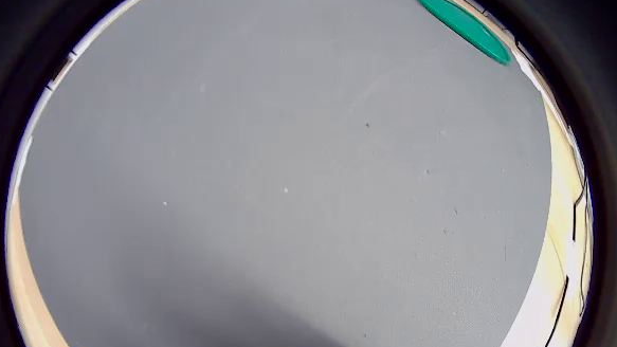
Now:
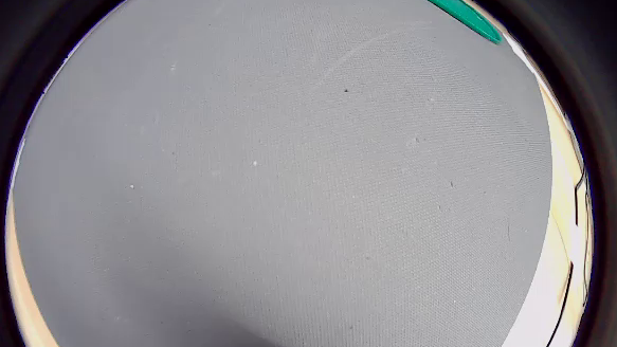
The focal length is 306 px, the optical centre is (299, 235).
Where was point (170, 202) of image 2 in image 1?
[205, 220]
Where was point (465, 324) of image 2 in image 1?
[463, 334]
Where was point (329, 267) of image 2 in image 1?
[348, 283]
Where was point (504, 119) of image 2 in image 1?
[508, 146]
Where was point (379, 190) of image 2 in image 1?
[393, 217]
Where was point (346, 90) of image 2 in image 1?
[368, 123]
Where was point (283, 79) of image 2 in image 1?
[310, 110]
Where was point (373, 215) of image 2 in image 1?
[387, 238]
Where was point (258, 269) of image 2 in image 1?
[286, 283]
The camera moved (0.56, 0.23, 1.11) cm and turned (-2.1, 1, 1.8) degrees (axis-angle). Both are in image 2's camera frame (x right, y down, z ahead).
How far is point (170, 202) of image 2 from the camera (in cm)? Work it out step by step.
Same point in image 1: (205, 220)
Lens distortion: too large to triangulate
Estimated depth ~ 7.8 cm
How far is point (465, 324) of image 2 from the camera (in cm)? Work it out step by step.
Same point in image 1: (463, 334)
Lens distortion: too large to triangulate
Estimated depth ~ 8.0 cm
